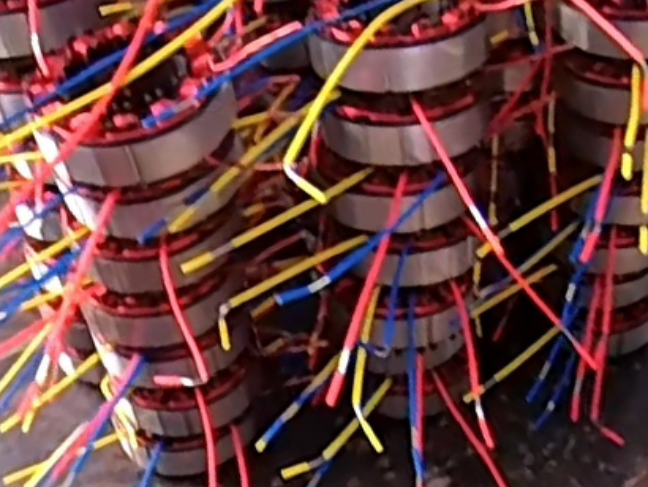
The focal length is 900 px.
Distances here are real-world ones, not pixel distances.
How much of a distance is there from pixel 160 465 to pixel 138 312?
128 millimetres

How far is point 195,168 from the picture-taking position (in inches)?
15.81

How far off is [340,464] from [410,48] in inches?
10.40

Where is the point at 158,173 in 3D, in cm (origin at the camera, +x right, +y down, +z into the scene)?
(-7.0, -3.0, 38.8)

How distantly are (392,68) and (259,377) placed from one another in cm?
20.5

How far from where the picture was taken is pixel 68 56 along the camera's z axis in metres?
0.42

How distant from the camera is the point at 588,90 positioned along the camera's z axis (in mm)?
459

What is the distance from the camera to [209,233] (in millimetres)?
444

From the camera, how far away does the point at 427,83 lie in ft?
1.40

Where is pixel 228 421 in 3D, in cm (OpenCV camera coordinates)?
(-5.5, 10.3, 52.5)

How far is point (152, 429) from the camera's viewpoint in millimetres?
514

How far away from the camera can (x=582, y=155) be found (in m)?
0.49

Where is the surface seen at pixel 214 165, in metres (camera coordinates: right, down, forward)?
(-0.049, -0.035, 0.410)

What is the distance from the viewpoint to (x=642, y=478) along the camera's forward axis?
0.51 m

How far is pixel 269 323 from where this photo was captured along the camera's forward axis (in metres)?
0.59
